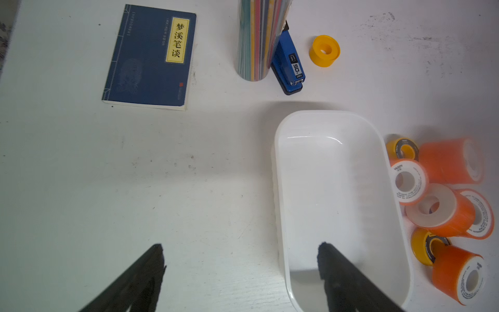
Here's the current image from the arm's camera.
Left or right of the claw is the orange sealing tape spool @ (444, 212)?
right
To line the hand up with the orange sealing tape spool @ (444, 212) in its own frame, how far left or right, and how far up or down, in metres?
0.28 right; 0.09 down
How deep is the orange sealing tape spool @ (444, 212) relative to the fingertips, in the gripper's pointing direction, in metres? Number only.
0.12
